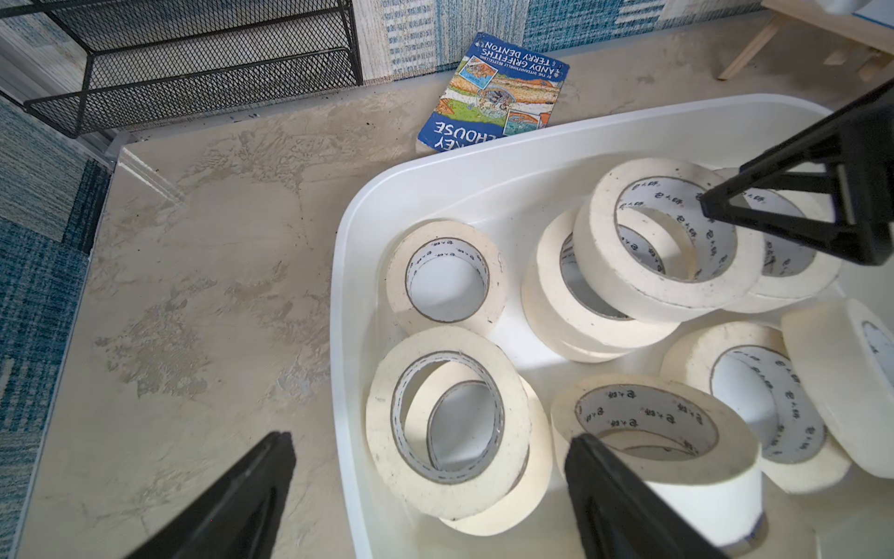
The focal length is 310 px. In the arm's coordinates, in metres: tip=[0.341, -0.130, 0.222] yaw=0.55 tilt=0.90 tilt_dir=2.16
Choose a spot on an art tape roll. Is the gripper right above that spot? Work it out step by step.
Art tape roll: at (774, 400)
Where the gripper would land: (448, 435)
Gap right in the image ≈ 0.282 m
Gap up in the image ≈ 0.024 m
Image right, in the arm's axes = (cos(yaw), sin(yaw)) = (cos(0.55), sin(0.55)) = (0.853, 0.523)
Image up, in the arm's axes = (-sin(yaw), cos(yaw)) = (-0.523, 0.853)
Move = gap right × image right + gap up × image up = 0.282 × (0.853, 0.523) + 0.024 × (-0.523, 0.853) = (0.228, 0.168) m
New position = tip + move = (0.341, -0.130) + (0.228, 0.168) = (0.569, 0.038) m
Length of the move = √(0.228² + 0.168²) = 0.283 m
Lined up (within 0.02 m)? 0.283 ≥ 0.02, so no
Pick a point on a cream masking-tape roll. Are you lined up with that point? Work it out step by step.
Cream masking-tape roll: at (451, 495)
Where the gripper would land: (448, 435)
Gap right in the image ≈ 0.002 m
Gap up in the image ≈ -0.032 m
Image right, in the arm's axes = (cos(yaw), sin(yaw)) = (cos(0.55), sin(0.55)) = (0.853, 0.523)
Image up, in the arm's axes = (-sin(yaw), cos(yaw)) = (-0.523, 0.853)
Move = gap right × image right + gap up × image up = 0.002 × (0.853, 0.523) + (-0.032) × (-0.523, 0.853) = (0.018, -0.026) m
New position = tip + move = (0.341, -0.130) + (0.018, -0.026) = (0.359, -0.156) m
Length of the move = √(0.018² + (-0.026)²) = 0.032 m
Lined up (within 0.02 m)? 0.032 ≥ 0.02, so no
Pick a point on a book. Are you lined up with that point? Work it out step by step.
Book: at (498, 99)
Where the gripper would land: (448, 435)
Gap right in the image ≈ 0.067 m
Gap up in the image ≈ 0.343 m
Image right, in the arm's axes = (cos(yaw), sin(yaw)) = (cos(0.55), sin(0.55)) = (0.853, 0.523)
Image up, in the arm's axes = (-sin(yaw), cos(yaw)) = (-0.523, 0.853)
Move = gap right × image right + gap up × image up = 0.067 × (0.853, 0.523) + 0.343 × (-0.523, 0.853) = (-0.122, 0.328) m
New position = tip + move = (0.341, -0.130) + (-0.122, 0.328) = (0.219, 0.198) m
Length of the move = √((-0.122)² + 0.328²) = 0.350 m
Lined up (within 0.02 m)? 0.350 ≥ 0.02, so no
